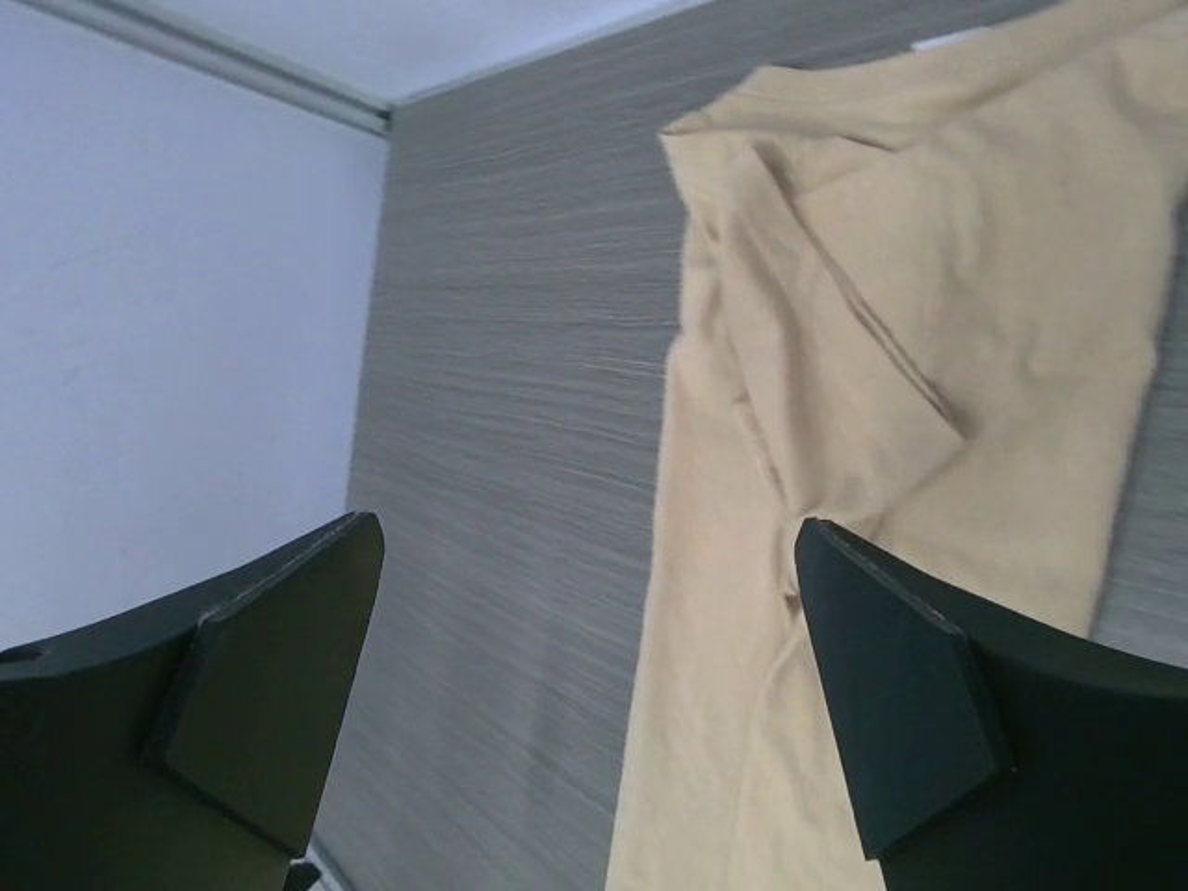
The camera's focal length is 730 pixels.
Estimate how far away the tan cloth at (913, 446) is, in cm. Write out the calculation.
True size: about 21.3 cm
Endpoints: (663, 428), (1126, 463)
Size in the image = sqrt((1126 - 663)^2 + (463 - 428)^2) = 464 px
Distance = focal length * true size / size in the image = 730 * 21.3 / 464 = 33.5 cm
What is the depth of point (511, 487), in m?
0.51
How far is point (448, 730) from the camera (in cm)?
55.2
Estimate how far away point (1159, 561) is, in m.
0.25
